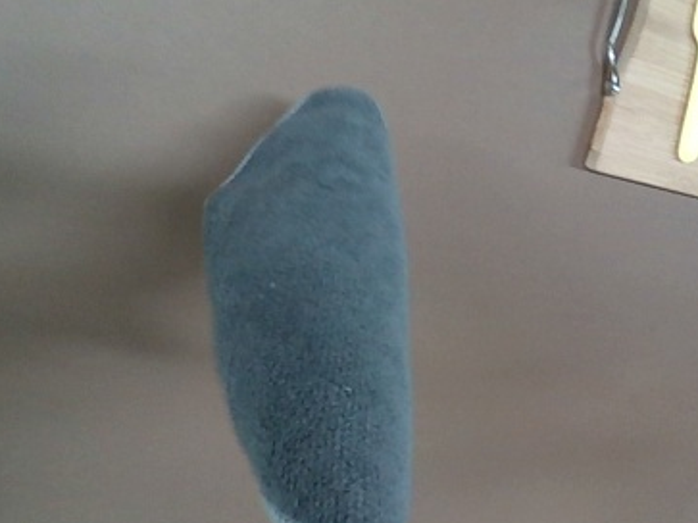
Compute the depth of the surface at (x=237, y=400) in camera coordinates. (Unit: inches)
It's 6.7in away.
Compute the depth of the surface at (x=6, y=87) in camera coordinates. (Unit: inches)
It's 17.9in away.
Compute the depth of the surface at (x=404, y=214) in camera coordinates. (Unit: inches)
It's 22.4in away.
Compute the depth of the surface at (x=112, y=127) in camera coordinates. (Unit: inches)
It's 19.0in away.
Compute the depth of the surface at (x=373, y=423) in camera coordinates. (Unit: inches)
It's 6.3in away.
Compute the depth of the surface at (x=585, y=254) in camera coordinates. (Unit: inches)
It's 25.4in away.
